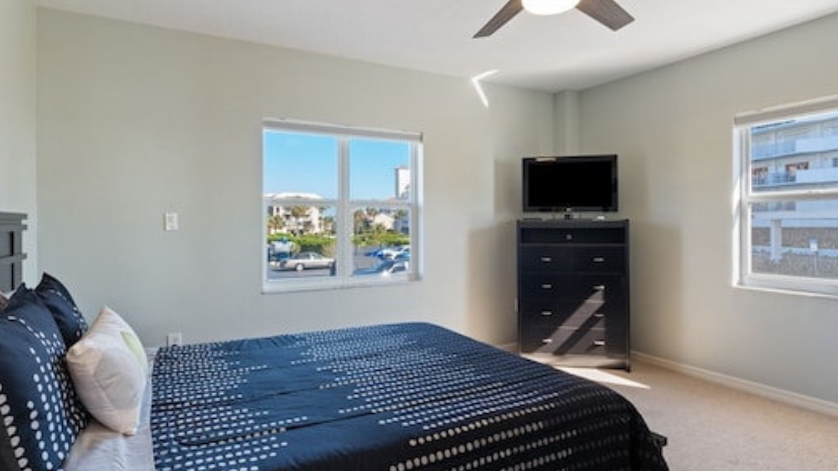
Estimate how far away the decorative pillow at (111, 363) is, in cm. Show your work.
Endpoints: (109, 307), (109, 430)
True span ≈ 36.6 cm
Span in the image = 430 - 307 = 123 px
Focal length ≈ 470 px
Distance from the camera = focal length · true span / span in the image = 470 · 36.6 / 123 = 139.9 cm
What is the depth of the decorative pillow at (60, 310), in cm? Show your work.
Endpoints: (41, 274), (80, 339)
True span ≈ 28.1 cm
Span in the image = √((80 - 41)² + (339 - 274)²) = 76 px
Distance from the camera = focal length · true span / span in the image = 470 · 28.1 / 76 = 173.8 cm
